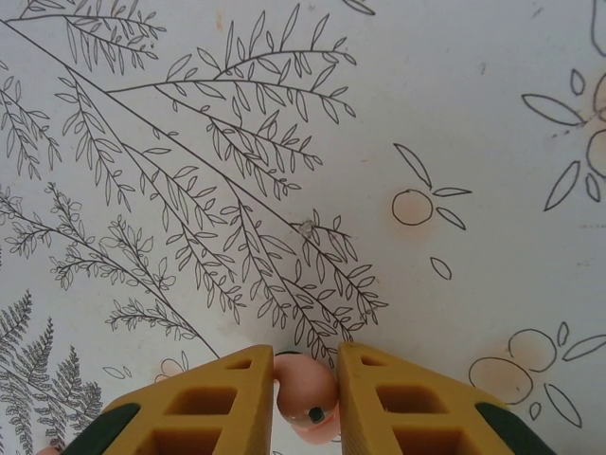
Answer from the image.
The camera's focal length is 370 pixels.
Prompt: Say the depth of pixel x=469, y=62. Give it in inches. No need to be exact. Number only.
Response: 3

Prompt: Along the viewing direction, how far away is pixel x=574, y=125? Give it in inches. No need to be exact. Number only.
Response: 3

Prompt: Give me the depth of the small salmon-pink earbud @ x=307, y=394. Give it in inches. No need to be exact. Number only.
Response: 3

